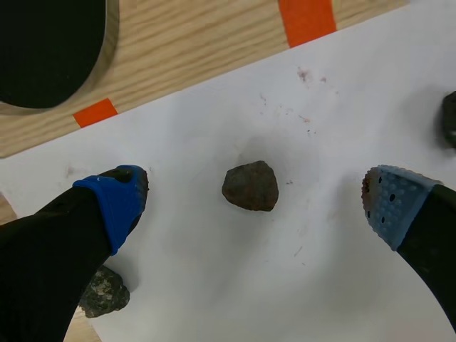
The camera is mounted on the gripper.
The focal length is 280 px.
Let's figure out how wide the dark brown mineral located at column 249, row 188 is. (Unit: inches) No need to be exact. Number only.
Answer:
1
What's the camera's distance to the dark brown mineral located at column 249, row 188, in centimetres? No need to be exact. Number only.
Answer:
12
